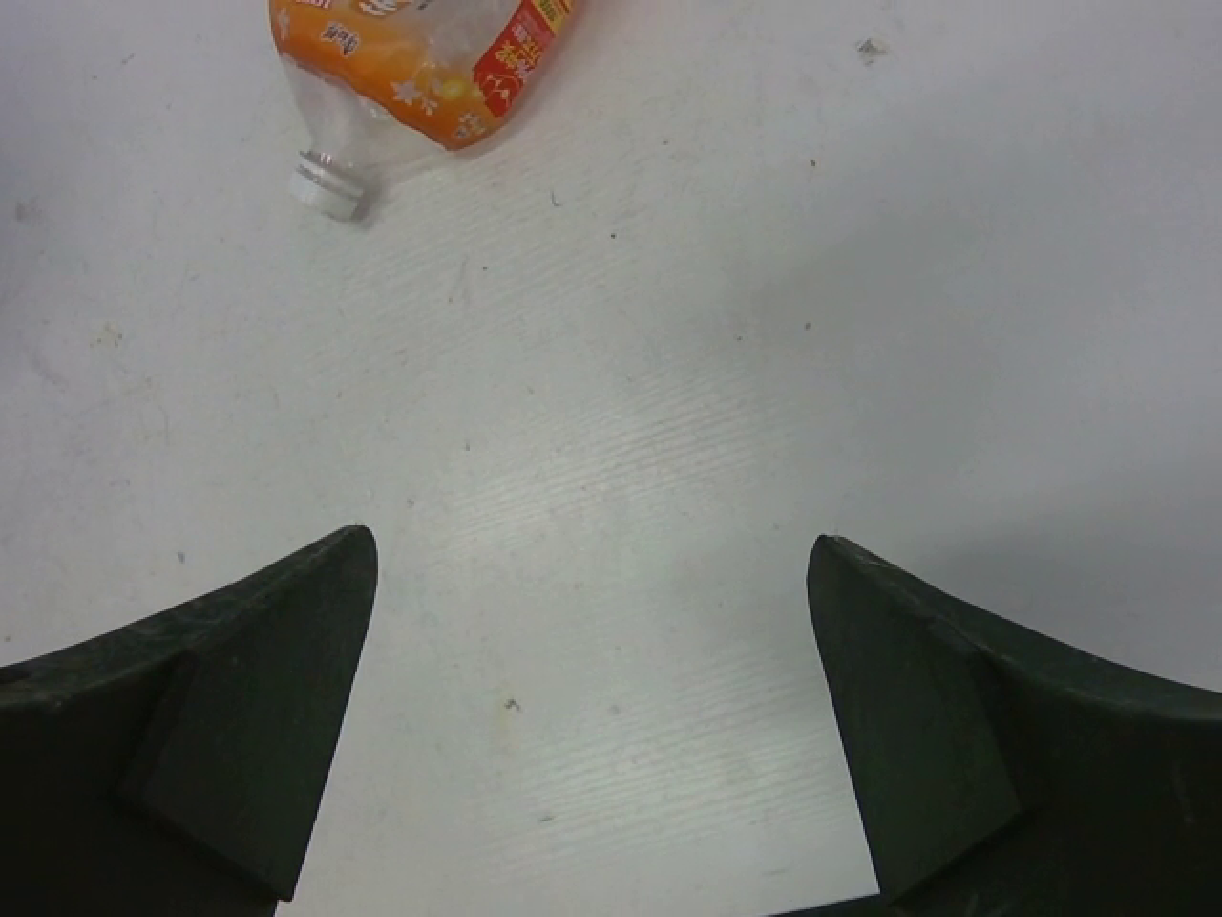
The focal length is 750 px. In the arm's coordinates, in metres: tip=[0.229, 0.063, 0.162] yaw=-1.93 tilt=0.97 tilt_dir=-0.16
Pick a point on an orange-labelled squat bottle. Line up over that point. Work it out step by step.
Orange-labelled squat bottle: at (443, 67)
Going straight down, the gripper lands at: (706, 531)
Gap right in the picture ≈ -0.097 m
Gap up in the picture ≈ 0.181 m
Picture right, in the arm's axes = (cos(yaw), sin(yaw)) = (cos(-1.93), sin(-1.93)) = (-0.352, -0.936)
Picture up, in the arm's axes = (-sin(yaw), cos(yaw)) = (0.936, -0.352)
Move = gap right · picture right + gap up · picture up = -0.097 · (-0.352, -0.936) + 0.181 · (0.936, -0.352) = (0.204, 0.027) m
Target = tip + move = (0.229, 0.063) + (0.204, 0.027) = (0.433, 0.090) m
Length of the move = √(0.204² + 0.027²) = 0.206 m
Lined up already (within 0.02 m)? 0.206 ≥ 0.02, so no
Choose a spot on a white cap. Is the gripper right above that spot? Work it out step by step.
White cap: at (319, 186)
Going straight down, the gripper lands at: (706, 531)
Gap right in the picture ≈ -0.166 m
Gap up in the picture ≈ 0.149 m
Picture right, in the arm's axes = (cos(yaw), sin(yaw)) = (cos(-1.93), sin(-1.93)) = (-0.352, -0.936)
Picture up, in the arm's axes = (-sin(yaw), cos(yaw)) = (0.936, -0.352)
Move = gap right · picture right + gap up · picture up = -0.166 · (-0.352, -0.936) + 0.149 · (0.936, -0.352) = (0.198, 0.103) m
Target = tip + move = (0.229, 0.063) + (0.198, 0.103) = (0.427, 0.166) m
Length of the move = √(0.198² + 0.103²) = 0.223 m
Lined up (within 0.02 m)? 0.223 ≥ 0.02, so no
